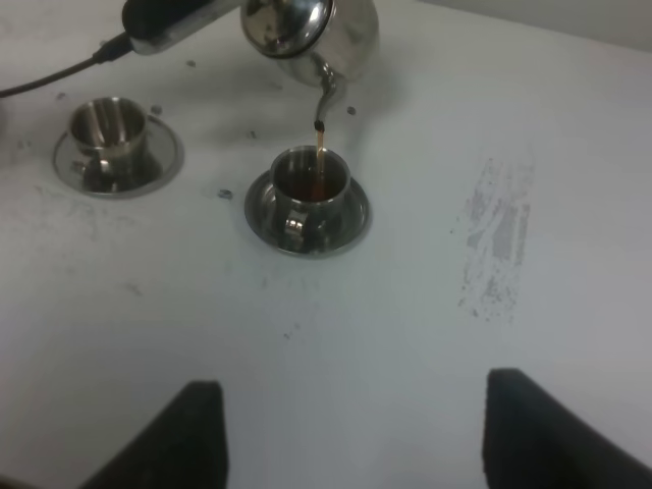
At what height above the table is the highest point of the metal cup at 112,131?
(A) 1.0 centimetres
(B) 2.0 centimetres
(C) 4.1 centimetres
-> (C) 4.1 centimetres
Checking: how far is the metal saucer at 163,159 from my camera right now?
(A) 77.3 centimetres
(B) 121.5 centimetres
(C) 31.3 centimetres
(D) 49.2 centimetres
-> (D) 49.2 centimetres
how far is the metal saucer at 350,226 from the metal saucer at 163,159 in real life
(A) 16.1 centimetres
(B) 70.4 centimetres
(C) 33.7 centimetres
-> (A) 16.1 centimetres
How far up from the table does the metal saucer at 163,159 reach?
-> 1.7 centimetres.
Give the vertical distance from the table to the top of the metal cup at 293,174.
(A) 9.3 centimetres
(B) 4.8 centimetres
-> (B) 4.8 centimetres
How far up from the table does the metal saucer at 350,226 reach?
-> 1.9 centimetres.
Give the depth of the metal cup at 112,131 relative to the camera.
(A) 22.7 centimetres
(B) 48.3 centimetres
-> (B) 48.3 centimetres
